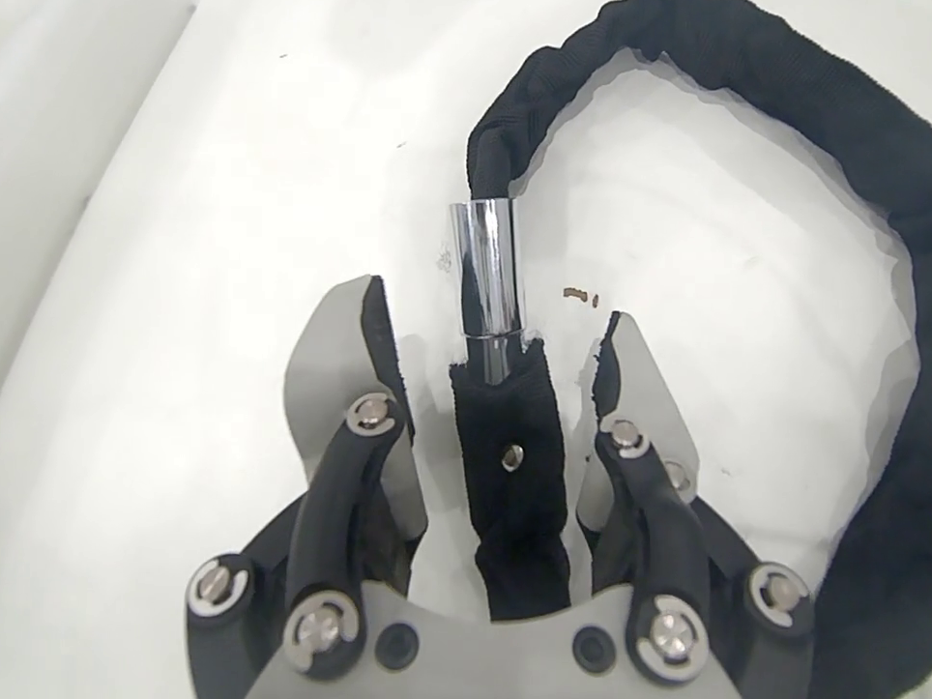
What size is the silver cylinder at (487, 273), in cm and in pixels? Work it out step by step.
True span: about 4.7 cm
Endpoints: (481, 200), (498, 383)
Span in the image = sqrt((498 - 481)^2 + (383 - 200)^2) = 184 px
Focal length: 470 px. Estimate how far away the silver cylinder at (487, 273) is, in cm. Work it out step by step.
Depth = focal length * true span / span in the image = 470 * 4.7 / 184 = 12.0 cm
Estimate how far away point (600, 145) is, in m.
0.17
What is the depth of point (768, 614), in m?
0.07
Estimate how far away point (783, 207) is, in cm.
15.6
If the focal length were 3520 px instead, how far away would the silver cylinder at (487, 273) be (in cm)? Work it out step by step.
Depth = focal length * true span / span in the image = 3520 * 4.7 / 184 = 89.9 cm
